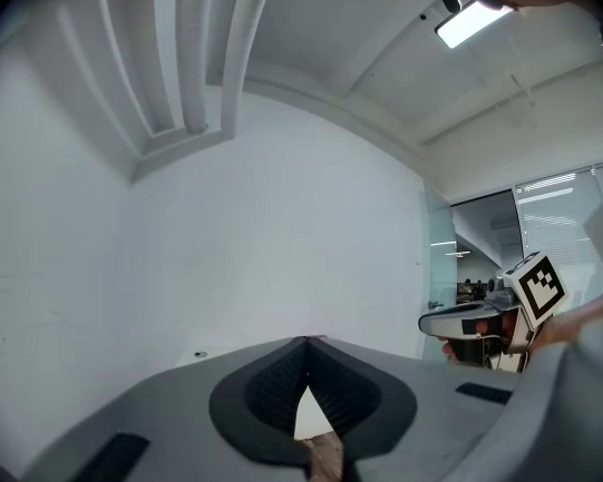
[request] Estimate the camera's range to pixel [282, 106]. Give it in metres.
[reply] The estimated depth of pixel [282, 106] from the camera is 1.200 m.
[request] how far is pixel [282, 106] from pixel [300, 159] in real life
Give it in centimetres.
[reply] The distance of pixel [300, 159] from pixel [282, 106] is about 54.7 cm.
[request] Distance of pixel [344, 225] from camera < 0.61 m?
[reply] No.
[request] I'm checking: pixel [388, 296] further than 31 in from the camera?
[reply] Yes.
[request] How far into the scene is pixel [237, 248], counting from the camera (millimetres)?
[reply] The camera sees pixel [237, 248] at a depth of 914 mm.
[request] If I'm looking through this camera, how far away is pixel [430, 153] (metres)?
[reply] Measured from the camera, pixel [430, 153] is 2.358 m away.
